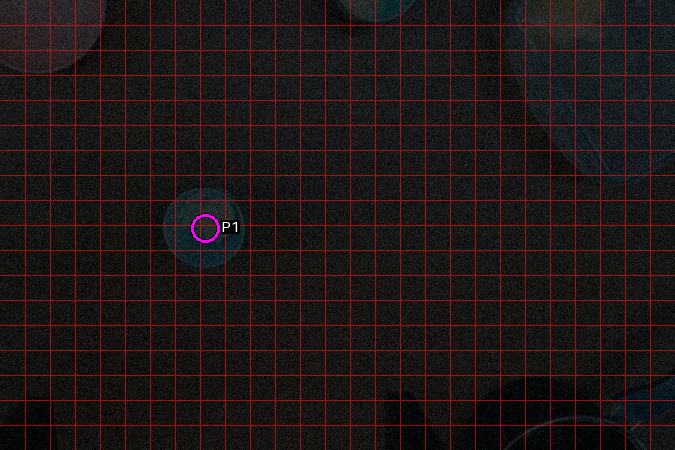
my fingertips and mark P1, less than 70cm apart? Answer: yes
